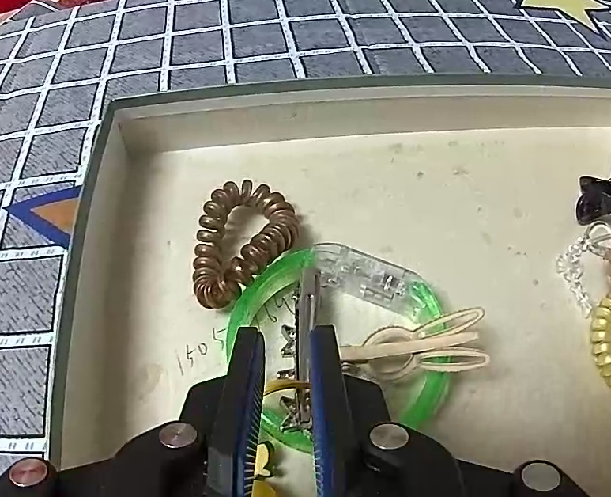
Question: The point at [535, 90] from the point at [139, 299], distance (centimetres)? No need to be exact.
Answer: 22 cm.

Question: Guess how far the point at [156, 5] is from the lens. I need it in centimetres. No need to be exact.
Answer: 32 cm.

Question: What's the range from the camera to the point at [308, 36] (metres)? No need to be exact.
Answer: 0.30 m.

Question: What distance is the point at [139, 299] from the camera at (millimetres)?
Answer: 181 mm.

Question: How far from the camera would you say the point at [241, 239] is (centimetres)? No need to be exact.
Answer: 19 cm.

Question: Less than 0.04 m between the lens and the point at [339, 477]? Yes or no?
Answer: No.

